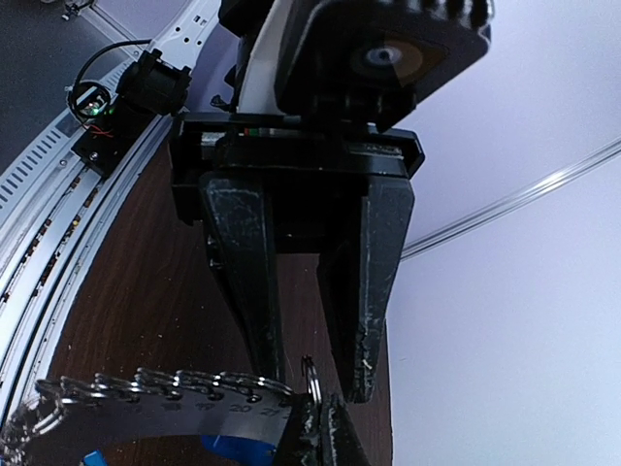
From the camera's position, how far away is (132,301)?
1.163 feet

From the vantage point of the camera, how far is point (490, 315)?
0.682m

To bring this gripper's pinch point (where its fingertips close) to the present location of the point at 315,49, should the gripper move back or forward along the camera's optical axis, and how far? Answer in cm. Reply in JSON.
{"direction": "back", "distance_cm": 2.8}

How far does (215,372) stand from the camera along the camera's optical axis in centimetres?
40.5

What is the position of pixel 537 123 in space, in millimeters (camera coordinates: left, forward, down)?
(-512, 613, -245)

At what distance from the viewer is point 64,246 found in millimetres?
307

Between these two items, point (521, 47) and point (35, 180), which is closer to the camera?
point (35, 180)

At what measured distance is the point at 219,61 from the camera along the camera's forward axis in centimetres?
56.6

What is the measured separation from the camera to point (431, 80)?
74mm

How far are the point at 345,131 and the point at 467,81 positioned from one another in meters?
0.596

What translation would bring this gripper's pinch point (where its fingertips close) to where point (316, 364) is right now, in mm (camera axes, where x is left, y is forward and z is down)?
(-2, 478, 191)

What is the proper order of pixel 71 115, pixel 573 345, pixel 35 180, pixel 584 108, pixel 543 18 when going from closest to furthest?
pixel 35 180 → pixel 71 115 → pixel 543 18 → pixel 573 345 → pixel 584 108

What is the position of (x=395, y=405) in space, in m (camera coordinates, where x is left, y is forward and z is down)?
(-0.194, 0.701, 0.420)

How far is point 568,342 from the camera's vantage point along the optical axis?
20.54 inches

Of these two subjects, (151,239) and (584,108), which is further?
(584,108)

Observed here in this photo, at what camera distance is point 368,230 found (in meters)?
0.107

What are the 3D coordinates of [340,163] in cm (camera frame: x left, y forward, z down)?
(-0.9, 11.0, -2.3)

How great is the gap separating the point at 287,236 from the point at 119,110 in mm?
403

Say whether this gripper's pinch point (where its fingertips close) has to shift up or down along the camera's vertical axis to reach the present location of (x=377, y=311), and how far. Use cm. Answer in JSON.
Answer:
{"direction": "up", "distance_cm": 2.9}

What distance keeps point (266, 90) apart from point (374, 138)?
0.163 feet

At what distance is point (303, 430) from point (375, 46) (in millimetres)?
90

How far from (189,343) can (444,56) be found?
42.7 cm

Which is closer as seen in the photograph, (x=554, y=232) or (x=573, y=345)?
(x=573, y=345)

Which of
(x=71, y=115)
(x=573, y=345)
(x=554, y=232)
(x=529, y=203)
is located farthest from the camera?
(x=529, y=203)

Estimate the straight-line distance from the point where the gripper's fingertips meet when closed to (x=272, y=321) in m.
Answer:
0.031

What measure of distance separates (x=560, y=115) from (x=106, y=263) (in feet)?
2.991

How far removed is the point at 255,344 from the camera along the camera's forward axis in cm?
10.2
